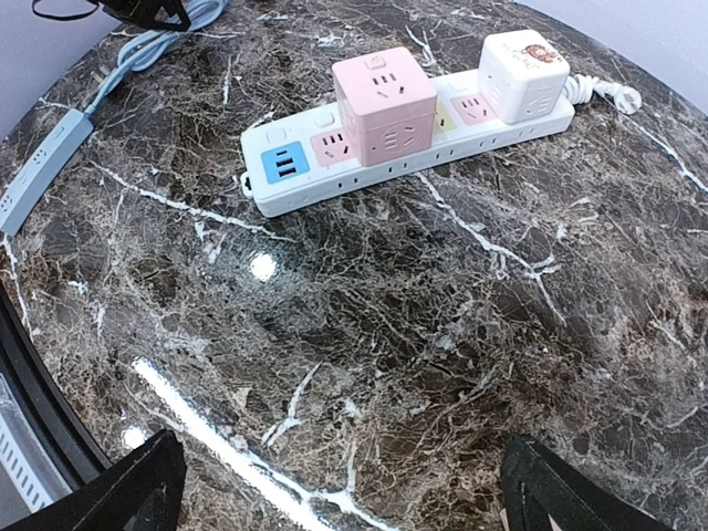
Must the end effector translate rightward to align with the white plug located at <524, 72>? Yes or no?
yes
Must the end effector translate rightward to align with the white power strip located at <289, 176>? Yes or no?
no
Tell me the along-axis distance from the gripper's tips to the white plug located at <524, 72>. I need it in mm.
209mm
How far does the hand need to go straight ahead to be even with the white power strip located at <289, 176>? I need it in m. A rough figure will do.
0.22m
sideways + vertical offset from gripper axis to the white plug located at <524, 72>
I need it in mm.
132mm right; 116mm up
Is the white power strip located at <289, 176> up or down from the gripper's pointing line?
up
